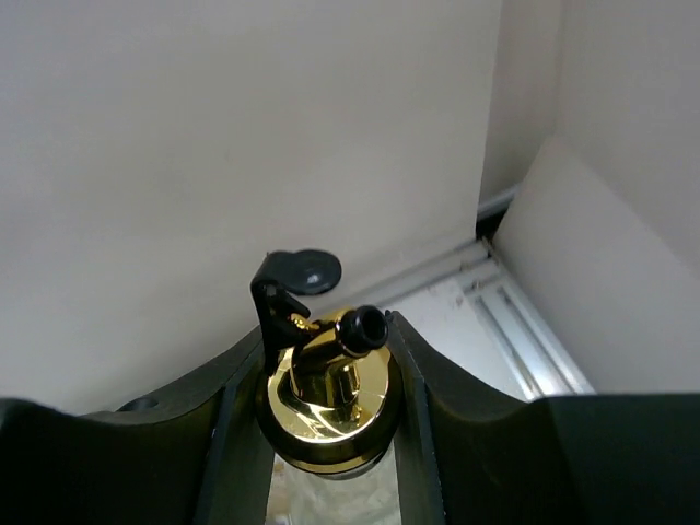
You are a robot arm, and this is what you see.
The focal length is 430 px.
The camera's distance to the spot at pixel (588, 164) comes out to 0.405 m.
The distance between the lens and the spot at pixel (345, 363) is 0.103 m.
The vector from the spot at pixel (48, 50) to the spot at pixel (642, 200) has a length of 0.429 m.
